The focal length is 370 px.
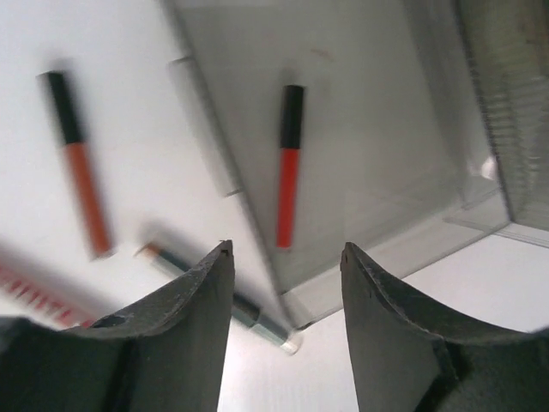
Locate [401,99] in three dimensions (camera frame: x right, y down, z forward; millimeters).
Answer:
(90, -75, 256)

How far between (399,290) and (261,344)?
0.605 ft

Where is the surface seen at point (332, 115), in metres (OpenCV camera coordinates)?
(0.039, -0.061, 0.246)

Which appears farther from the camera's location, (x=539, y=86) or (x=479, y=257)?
(x=479, y=257)

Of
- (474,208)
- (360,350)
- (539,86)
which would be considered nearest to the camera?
(360,350)

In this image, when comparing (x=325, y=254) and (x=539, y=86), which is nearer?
(x=539, y=86)

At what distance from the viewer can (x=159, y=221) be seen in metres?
0.231

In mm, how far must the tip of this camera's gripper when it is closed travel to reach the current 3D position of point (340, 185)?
116

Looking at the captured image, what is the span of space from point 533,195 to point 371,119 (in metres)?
0.109

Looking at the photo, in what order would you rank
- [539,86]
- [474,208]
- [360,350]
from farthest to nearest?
[474,208]
[539,86]
[360,350]

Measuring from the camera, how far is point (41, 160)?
0.212m

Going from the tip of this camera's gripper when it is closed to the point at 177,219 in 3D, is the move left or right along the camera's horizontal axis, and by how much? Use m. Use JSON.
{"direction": "left", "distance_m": 0.065}

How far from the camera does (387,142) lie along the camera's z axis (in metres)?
0.257

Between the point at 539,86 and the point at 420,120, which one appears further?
the point at 420,120

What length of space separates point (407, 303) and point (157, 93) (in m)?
0.190

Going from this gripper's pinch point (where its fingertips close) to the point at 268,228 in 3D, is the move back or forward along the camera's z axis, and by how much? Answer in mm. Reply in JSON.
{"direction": "forward", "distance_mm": 97}

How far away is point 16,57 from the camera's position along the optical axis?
20.3cm

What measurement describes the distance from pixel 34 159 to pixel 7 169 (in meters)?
0.015

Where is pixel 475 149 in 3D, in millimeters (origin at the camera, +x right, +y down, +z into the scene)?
(153, -43, 273)

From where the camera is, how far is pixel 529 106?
0.181 meters

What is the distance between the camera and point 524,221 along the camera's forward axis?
211mm

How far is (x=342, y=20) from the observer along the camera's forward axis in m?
0.239

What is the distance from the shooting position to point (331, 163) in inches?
9.85

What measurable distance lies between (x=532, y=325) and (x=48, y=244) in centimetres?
38.2

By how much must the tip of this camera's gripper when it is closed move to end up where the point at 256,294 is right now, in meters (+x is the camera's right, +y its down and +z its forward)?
(-0.018, 0.043, 0.102)

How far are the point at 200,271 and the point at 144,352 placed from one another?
55mm

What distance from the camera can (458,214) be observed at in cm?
28.0
